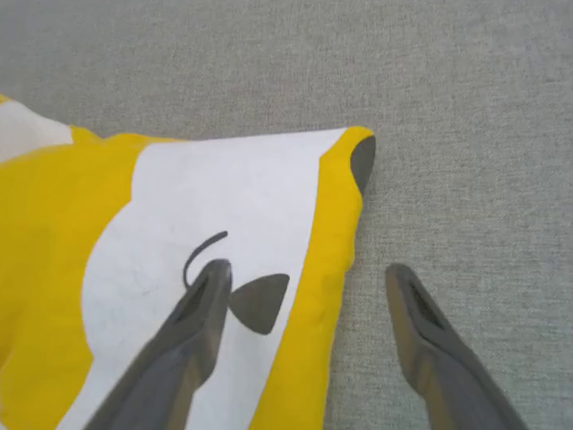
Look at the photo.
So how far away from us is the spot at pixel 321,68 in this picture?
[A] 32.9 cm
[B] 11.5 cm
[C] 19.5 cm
C
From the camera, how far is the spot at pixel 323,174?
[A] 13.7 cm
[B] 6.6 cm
A
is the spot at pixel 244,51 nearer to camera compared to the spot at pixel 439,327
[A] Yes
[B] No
B
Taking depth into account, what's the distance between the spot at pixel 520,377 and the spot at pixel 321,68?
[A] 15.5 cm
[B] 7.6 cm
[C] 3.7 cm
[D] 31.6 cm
A
